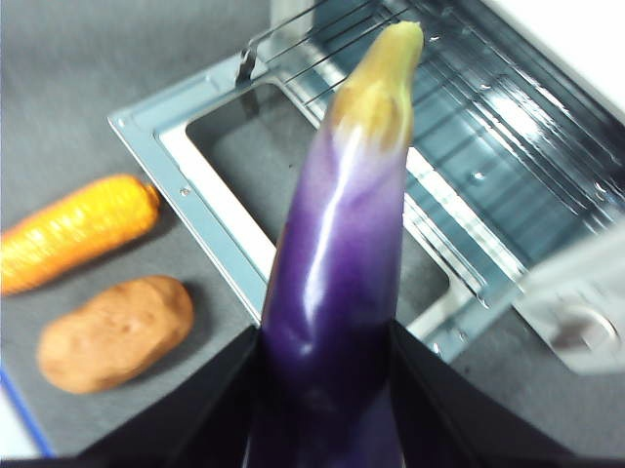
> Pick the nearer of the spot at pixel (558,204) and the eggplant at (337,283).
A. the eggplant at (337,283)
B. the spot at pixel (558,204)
A. the eggplant at (337,283)
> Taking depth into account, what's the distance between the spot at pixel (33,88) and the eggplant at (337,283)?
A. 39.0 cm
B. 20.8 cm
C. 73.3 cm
A. 39.0 cm
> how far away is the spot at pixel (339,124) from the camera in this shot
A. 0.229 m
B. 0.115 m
B. 0.115 m
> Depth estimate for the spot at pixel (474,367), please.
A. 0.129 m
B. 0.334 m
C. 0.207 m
B. 0.334 m
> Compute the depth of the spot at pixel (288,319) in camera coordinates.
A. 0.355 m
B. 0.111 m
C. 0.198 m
B. 0.111 m
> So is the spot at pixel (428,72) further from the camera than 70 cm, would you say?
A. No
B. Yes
A. No
